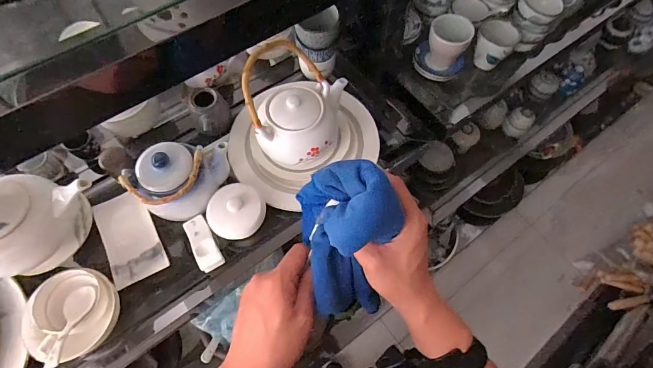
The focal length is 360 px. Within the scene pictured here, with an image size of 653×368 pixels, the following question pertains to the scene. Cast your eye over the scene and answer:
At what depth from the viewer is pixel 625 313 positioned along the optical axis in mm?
1315

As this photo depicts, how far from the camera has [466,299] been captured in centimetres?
181.8

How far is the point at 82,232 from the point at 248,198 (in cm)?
26.7

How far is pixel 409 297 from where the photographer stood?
13.35 inches

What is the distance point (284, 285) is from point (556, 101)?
4.030 feet

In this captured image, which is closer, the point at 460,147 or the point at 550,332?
the point at 460,147

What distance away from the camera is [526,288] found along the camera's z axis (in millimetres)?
1611

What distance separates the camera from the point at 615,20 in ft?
4.275

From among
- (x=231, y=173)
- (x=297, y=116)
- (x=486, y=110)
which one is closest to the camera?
(x=297, y=116)

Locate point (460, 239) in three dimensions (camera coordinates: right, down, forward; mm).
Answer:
(536, 222, 1438)

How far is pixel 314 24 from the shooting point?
604mm

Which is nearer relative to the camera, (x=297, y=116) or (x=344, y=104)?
(x=297, y=116)

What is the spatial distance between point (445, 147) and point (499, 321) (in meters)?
1.153

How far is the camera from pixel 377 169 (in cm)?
31.3

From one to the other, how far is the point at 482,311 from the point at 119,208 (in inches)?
68.12

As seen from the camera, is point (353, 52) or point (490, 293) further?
point (490, 293)

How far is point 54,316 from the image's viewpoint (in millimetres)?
488

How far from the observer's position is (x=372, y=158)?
2.088ft

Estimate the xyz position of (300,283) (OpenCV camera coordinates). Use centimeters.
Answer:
(-2.5, 9.7, 35.1)

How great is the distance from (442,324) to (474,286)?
1.608 meters

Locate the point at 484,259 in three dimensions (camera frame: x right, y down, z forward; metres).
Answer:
(0.758, 0.365, 1.731)

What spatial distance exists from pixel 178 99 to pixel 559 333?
1.674 metres

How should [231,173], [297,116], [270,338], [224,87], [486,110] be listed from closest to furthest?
[270,338], [297,116], [231,173], [224,87], [486,110]
